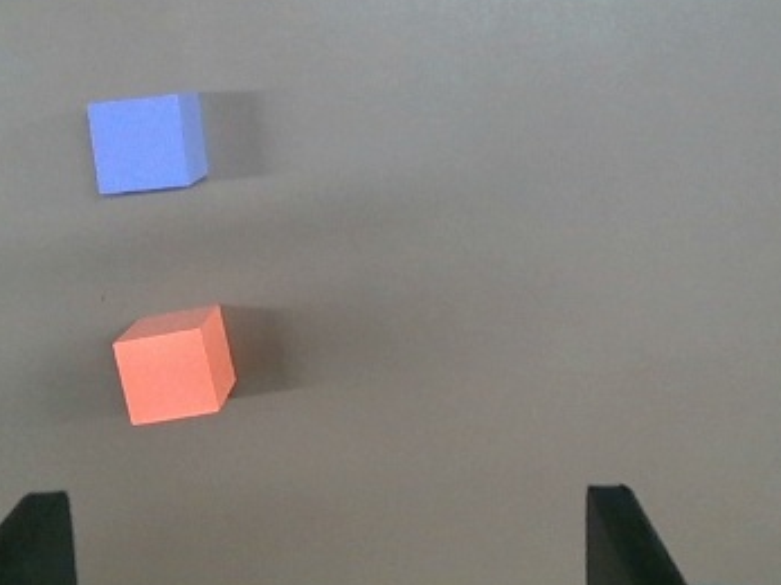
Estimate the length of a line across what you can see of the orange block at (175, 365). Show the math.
Real size ≈ 7.7 cm
Edges: (119, 377), (229, 355)
Size in pixels = √((229 - 119)² + (377 - 355)²) = 112 px
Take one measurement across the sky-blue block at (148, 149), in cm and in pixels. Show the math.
Real size ≈ 5.9 cm
Edges: (143, 99), (153, 189)
Size in pixels = √((153 - 143)² + (189 - 99)²) = 91 px
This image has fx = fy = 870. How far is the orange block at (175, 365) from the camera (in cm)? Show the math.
Depth = focal length × real size / size in pixels = 870 × 7.7 / 112 = 59.8 cm
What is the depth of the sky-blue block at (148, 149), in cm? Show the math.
Depth = focal length × real size / size in pixels = 870 × 5.9 / 91 = 56.4 cm
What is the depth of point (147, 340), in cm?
59.1
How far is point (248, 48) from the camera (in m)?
0.62
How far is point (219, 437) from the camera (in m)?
0.66
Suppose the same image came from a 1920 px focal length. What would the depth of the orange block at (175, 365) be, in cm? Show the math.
Depth = focal length × real size / size in pixels = 1920 × 7.7 / 112 = 132.0 cm
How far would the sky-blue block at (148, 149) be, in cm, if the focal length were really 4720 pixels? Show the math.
Depth = focal length × real size / size in pixels = 4720 × 5.9 / 91 = 306.0 cm
